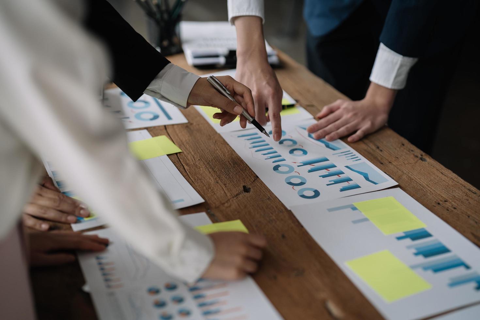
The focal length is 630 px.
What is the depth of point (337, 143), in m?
1.063
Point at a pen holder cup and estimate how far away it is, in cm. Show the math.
Position in the image: (164, 35)
Edge pixels: (148, 16), (177, 53)
Apparent size = sqrt((177 - 148)^2 + (53 - 16)^2) = 47 px
Real size: about 10.2 cm
Depth = focal length * real size / apparent size = 630 * 10.2 / 47 = 136.7 cm
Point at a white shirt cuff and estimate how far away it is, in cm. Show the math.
Position in the image: (172, 85)
Edge pixels: (144, 91), (199, 78)
Apparent size = sqrt((199 - 144)^2 + (91 - 78)^2) = 57 px
Real size: about 9.2 cm
Depth = focal length * real size / apparent size = 630 * 9.2 / 57 = 101.7 cm
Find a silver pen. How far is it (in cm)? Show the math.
Position in the image: (230, 97)
Edge pixels: (209, 76), (269, 137)
Apparent size = sqrt((269 - 209)^2 + (137 - 76)^2) = 86 px
Real size: about 14.0 cm
Depth = focal length * real size / apparent size = 630 * 14.0 / 86 = 102.6 cm
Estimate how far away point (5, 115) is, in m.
0.651
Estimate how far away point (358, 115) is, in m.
1.105
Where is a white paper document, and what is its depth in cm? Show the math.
Position in the image: (307, 166)
Edge pixels: (222, 136), (395, 184)
Apparent size = sqrt((395 - 222)^2 + (184 - 136)^2) = 180 px
Real size: about 28.3 cm
Depth = focal length * real size / apparent size = 630 * 28.3 / 180 = 99.0 cm
